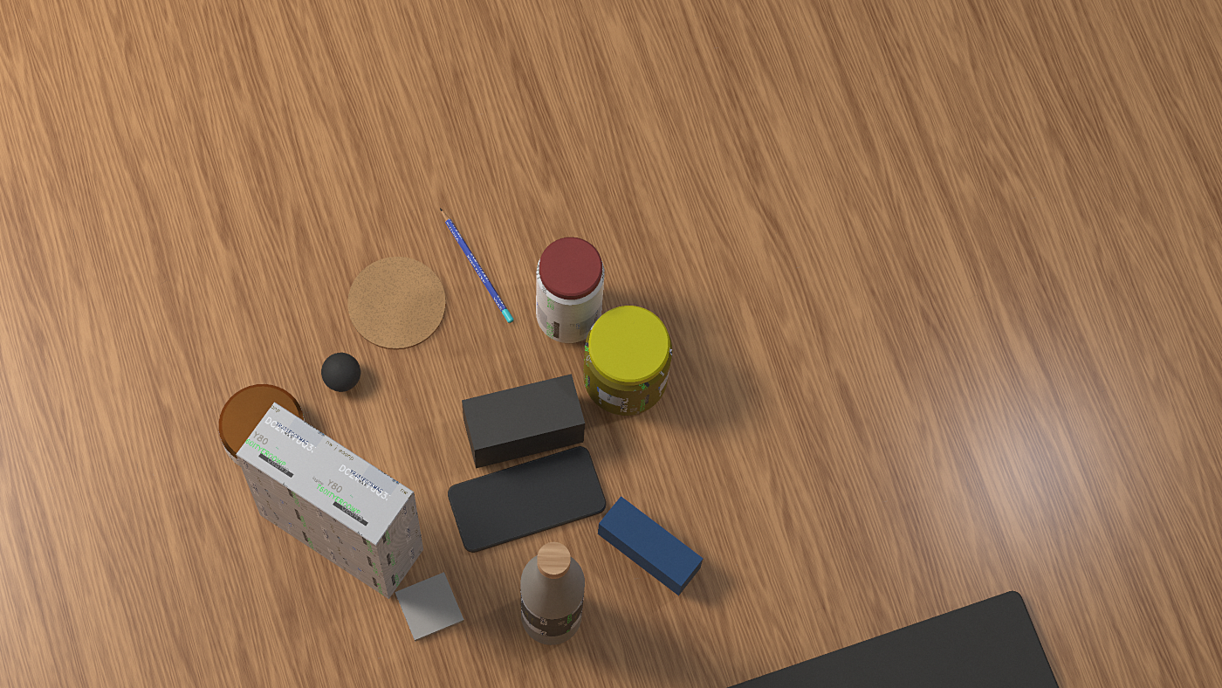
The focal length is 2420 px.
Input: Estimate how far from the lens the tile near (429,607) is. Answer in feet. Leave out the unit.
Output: 7.8
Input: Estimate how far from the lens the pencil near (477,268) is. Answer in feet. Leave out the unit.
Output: 8.2
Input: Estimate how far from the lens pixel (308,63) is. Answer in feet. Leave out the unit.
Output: 8.5
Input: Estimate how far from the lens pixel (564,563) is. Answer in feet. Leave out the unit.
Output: 7.1
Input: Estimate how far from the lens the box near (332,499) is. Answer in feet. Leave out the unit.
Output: 7.2
